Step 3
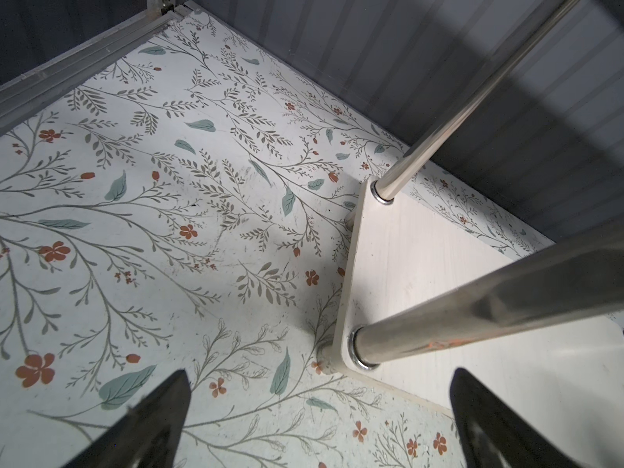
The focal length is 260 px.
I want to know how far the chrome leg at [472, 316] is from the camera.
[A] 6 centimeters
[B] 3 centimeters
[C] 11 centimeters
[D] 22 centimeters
[C]
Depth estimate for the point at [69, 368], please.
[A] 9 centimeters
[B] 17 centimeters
[B]
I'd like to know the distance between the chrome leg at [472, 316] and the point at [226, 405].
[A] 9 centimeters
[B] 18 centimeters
[B]
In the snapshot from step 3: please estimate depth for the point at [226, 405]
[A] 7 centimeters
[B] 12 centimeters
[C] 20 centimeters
[C]
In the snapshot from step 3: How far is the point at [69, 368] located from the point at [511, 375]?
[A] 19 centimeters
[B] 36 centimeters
[B]
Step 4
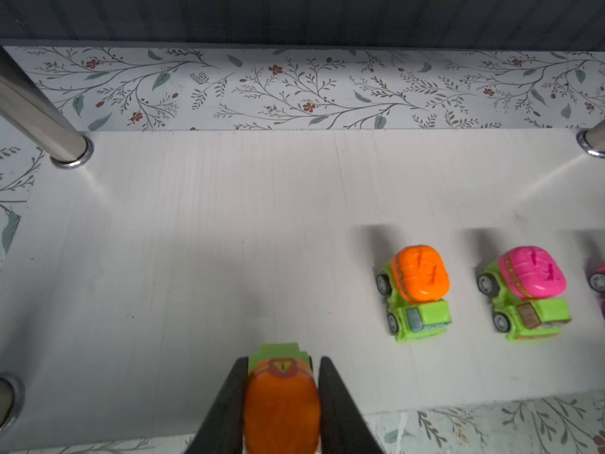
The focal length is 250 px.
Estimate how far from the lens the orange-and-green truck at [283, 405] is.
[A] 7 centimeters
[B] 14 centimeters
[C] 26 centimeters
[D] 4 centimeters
[A]
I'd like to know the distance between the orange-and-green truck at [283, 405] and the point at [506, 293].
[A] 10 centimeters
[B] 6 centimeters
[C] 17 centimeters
[C]
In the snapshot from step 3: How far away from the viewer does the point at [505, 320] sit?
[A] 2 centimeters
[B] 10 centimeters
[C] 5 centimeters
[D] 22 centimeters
[B]
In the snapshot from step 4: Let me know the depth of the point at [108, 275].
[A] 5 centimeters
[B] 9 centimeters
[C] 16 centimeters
[C]
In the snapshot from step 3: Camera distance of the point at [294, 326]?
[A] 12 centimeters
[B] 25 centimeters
[B]
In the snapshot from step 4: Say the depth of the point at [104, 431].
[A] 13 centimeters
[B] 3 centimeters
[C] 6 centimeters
[A]
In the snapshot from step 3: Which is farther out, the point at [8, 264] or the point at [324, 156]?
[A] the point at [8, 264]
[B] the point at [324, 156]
[B]
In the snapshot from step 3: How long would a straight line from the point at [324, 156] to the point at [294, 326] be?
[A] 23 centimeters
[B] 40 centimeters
[A]
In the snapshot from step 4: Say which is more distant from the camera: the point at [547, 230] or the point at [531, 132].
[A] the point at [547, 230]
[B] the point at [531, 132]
[B]
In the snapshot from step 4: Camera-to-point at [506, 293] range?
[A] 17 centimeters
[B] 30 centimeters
[A]
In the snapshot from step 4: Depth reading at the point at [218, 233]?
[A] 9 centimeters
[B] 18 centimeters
[B]
